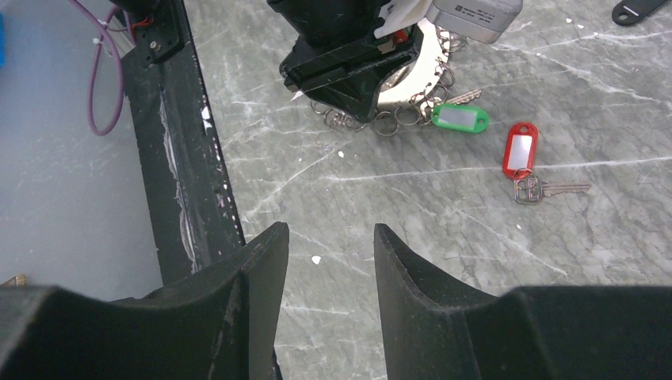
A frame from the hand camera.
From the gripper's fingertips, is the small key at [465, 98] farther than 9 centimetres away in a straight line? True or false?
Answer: true
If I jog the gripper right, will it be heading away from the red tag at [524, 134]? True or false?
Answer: false
